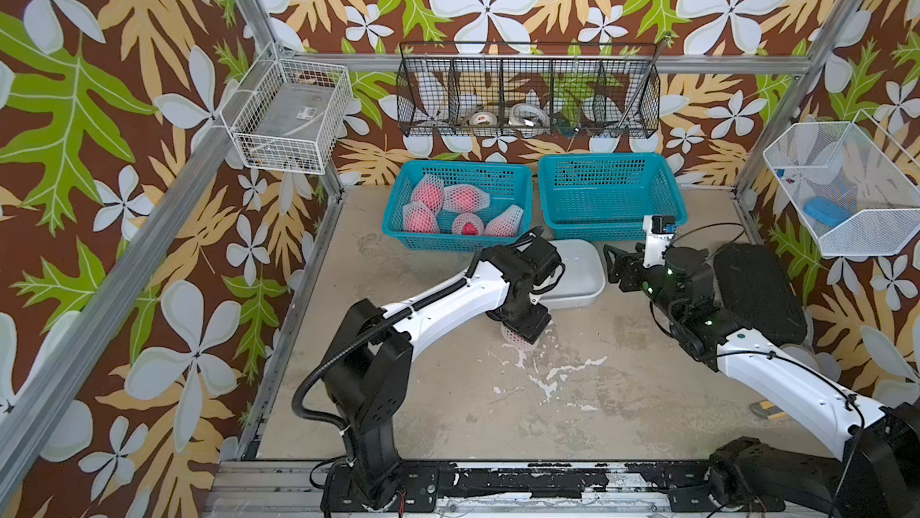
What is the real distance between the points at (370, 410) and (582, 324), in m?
0.596
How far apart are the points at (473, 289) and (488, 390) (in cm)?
39.2
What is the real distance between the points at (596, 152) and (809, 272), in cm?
59.2
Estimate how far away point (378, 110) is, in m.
1.067
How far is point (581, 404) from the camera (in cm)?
85.4
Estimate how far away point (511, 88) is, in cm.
98.6
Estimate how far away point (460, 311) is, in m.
0.549
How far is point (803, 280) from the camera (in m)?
1.001
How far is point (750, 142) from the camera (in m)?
1.146
